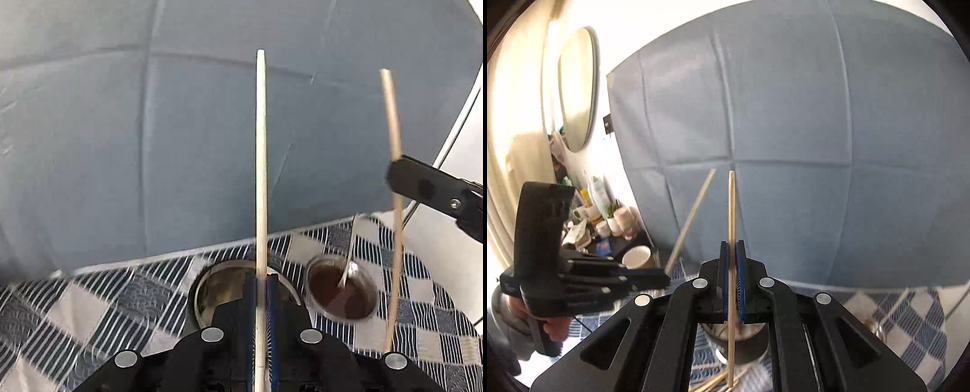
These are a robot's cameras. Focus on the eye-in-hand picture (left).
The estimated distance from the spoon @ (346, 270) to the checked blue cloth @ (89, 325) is 431 mm.
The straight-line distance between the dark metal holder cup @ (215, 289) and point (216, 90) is 206 mm.
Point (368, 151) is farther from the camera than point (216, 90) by 203 mm.
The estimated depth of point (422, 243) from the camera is 785 mm.
